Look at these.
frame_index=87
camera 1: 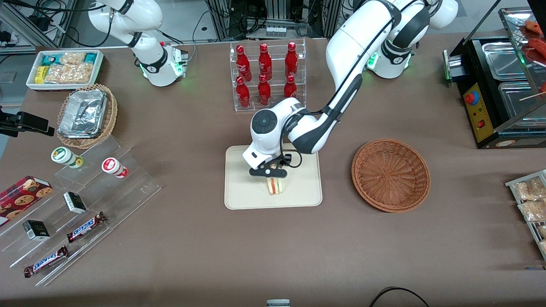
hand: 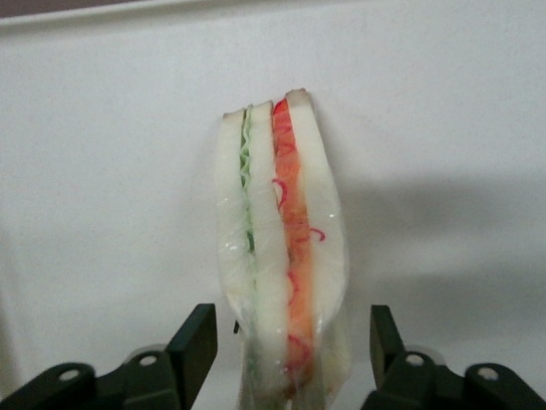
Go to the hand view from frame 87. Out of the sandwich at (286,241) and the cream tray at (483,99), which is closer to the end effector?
The sandwich

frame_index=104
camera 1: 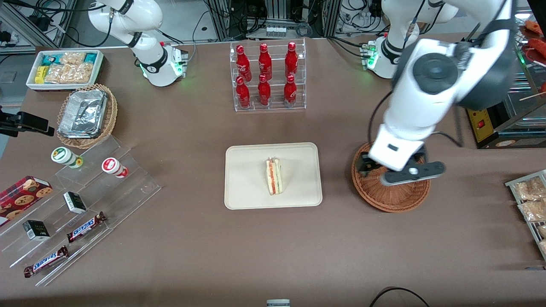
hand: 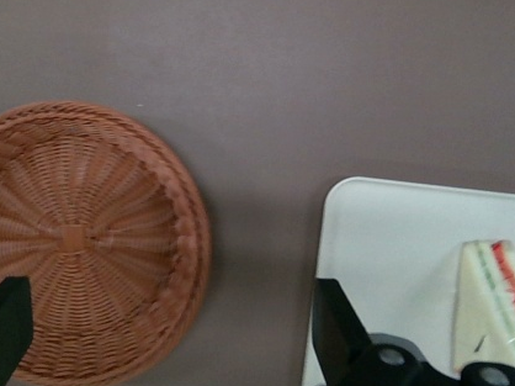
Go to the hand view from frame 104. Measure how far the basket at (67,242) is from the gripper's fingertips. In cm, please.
Around 39 cm

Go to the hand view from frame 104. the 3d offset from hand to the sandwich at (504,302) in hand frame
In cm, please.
29 cm to the right, then 15 cm down, then 26 cm forward

